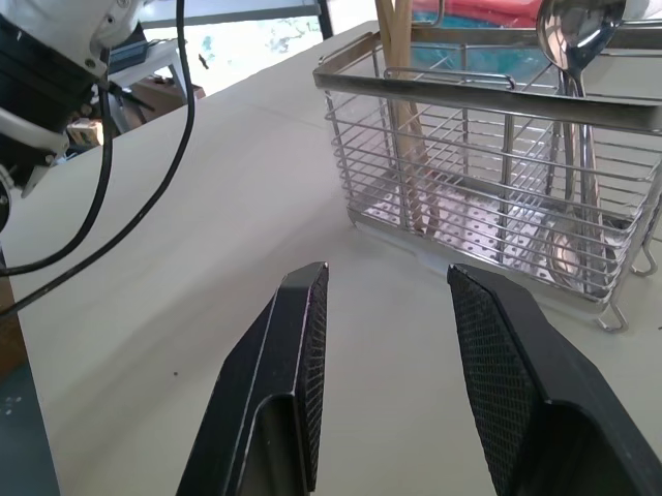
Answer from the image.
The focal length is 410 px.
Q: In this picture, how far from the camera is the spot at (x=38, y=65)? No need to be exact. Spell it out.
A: Two hundred nineteen millimetres.
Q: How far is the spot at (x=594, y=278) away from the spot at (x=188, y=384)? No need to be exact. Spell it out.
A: Two hundred seventy millimetres.
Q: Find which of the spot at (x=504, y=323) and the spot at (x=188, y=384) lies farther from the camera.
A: The spot at (x=188, y=384).
